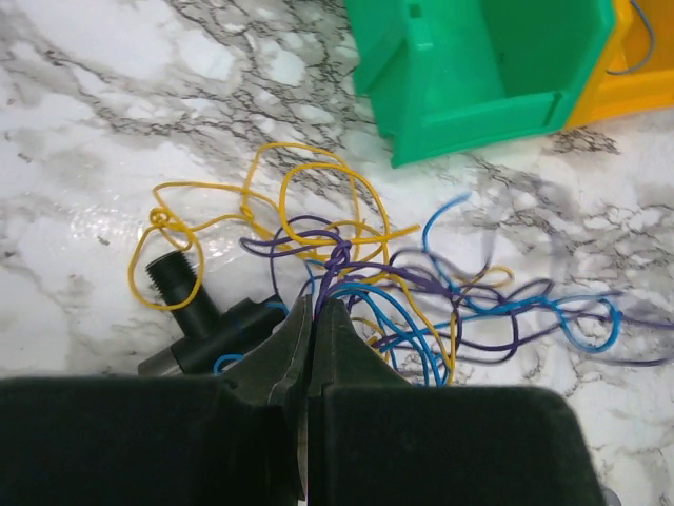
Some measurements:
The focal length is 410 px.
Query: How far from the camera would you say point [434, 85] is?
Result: about 267 mm
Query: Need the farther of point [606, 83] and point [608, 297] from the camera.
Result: point [608, 297]
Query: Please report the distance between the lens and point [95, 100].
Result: about 211 mm
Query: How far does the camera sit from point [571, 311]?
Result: about 289 mm
